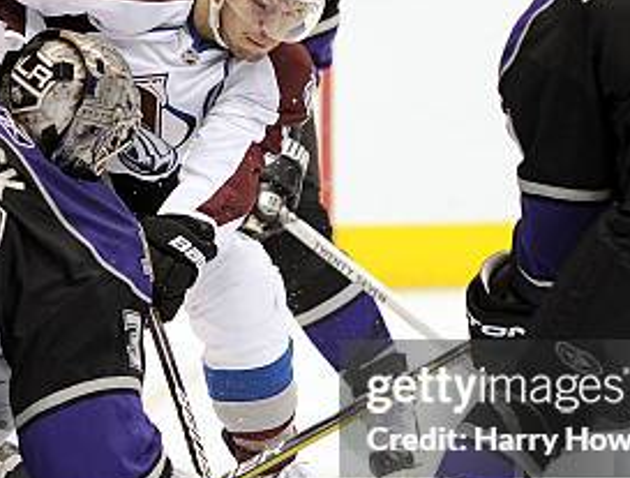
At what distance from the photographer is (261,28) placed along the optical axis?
22.2 feet

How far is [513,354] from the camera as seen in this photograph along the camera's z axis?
245 inches

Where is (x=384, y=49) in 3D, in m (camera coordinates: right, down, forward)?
(0.16, -0.43, 12.00)

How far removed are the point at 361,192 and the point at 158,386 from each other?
2113mm

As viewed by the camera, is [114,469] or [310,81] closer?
[114,469]

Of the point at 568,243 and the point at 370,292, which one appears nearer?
the point at 568,243

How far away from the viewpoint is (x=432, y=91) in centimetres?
1201

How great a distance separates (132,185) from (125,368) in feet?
4.35

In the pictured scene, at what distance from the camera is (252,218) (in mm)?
8289

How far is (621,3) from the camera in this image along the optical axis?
19.3 ft

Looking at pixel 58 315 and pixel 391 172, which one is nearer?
pixel 58 315

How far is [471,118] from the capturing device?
12056 mm

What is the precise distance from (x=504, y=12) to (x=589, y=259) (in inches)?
243

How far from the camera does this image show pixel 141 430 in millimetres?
5865

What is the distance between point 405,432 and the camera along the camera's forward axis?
8606 mm

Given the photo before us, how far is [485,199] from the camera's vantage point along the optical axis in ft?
39.8

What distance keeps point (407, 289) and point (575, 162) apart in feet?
19.8

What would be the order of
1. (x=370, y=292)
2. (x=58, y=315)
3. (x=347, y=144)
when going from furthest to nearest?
(x=347, y=144)
(x=370, y=292)
(x=58, y=315)

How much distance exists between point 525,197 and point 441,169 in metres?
5.90

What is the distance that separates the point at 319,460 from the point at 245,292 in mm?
1192

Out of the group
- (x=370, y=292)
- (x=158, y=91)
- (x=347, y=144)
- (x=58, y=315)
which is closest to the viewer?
(x=58, y=315)

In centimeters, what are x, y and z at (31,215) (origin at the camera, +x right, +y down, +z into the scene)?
(-31, -3, 580)

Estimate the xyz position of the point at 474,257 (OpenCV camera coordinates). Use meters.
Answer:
(0.36, 0.04, 12.07)
